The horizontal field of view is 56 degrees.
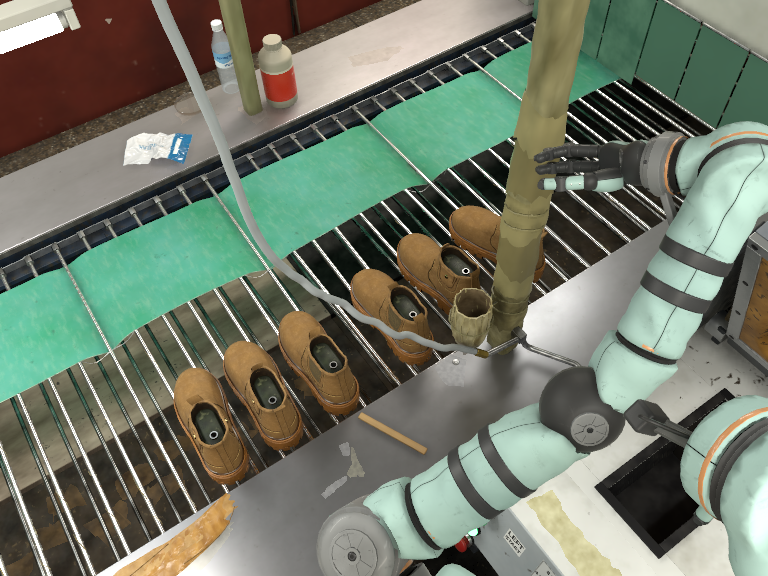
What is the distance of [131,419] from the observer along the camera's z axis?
1.976m

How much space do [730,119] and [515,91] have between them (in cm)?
64.3

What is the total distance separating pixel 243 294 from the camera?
2.220 meters

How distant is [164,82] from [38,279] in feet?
6.147

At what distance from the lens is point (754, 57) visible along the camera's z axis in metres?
1.858

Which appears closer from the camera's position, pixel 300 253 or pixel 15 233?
pixel 15 233

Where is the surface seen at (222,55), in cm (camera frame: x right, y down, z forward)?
(-48.7, -70.1, 215.9)

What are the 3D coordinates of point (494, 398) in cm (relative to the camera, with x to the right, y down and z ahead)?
(24.8, 24.8, 160.8)

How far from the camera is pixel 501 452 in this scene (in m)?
0.765

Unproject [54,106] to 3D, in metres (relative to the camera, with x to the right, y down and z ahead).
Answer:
(-1.489, -0.820, 3.238)

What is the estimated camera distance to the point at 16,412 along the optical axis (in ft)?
5.953

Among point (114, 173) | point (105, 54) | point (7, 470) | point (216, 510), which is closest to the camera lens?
point (216, 510)

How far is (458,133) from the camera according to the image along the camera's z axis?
2.176 m

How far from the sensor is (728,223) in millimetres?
664

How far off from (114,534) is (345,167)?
1165 millimetres

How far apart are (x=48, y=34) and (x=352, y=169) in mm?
1018

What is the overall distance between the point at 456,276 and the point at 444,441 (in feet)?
1.243

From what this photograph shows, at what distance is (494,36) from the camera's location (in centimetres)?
247.9

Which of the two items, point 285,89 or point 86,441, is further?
point 285,89

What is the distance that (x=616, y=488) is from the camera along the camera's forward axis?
1389 millimetres

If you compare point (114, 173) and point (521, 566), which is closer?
point (521, 566)

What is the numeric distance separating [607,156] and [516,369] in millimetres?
924

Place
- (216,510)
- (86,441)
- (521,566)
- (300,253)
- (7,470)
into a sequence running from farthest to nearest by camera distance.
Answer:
(300,253) > (86,441) > (7,470) > (216,510) > (521,566)
